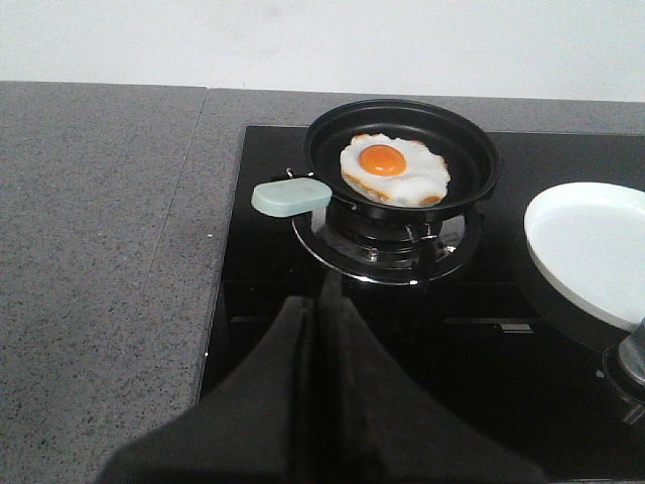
Depth reading at the black frying pan at (474,151)? Answer: It's about 43.1 centimetres away.
Camera distance of the fried egg at (393,170)? Answer: That's 40.8 centimetres.
Need depth of the spot at (574,378) from the camera. Answer: It's roughly 35.3 centimetres from the lens.
Find the depth of the spot at (146,215). Answer: 46.6 centimetres or so.
Estimate the distance that separates the spot at (581,26) and the black frying pan at (474,151). Answer: Close to 33.3 centimetres.
Along the viewing direction, how far away is the spot at (581,26)? Answer: Depth: 62.9 centimetres.
